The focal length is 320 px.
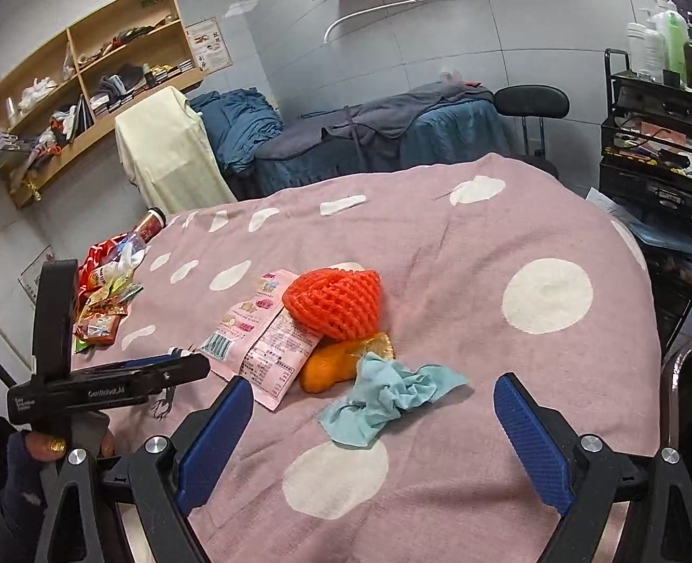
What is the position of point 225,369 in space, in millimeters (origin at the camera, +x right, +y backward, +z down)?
(-106, -258, 75)

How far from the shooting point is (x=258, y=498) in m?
0.154

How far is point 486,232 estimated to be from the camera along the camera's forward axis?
0.264 metres

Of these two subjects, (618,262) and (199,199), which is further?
(199,199)

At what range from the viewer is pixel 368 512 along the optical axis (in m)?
0.129

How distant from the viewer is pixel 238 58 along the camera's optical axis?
2365 mm

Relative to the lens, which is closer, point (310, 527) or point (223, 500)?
point (310, 527)

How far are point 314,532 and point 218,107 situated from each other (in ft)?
8.954

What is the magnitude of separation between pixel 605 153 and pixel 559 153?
75.3 centimetres

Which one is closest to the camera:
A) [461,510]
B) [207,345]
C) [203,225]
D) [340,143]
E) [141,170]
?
[461,510]

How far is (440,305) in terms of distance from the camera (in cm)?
25.2

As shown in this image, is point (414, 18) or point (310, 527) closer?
point (310, 527)

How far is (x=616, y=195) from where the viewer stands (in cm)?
46.7

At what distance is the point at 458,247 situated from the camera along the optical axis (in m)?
0.270

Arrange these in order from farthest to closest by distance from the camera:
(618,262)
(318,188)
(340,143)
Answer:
(340,143) → (318,188) → (618,262)

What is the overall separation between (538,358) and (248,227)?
52.6 centimetres

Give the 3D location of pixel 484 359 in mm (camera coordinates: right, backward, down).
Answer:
(91, -193, 51)

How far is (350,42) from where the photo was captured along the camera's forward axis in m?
1.563

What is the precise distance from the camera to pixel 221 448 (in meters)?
0.086

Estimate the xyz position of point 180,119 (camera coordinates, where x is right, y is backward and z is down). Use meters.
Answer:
(-0.891, -1.367, -0.853)

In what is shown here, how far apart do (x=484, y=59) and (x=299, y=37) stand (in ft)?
5.021

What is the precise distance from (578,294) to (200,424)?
23.1 cm

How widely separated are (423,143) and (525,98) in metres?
0.516
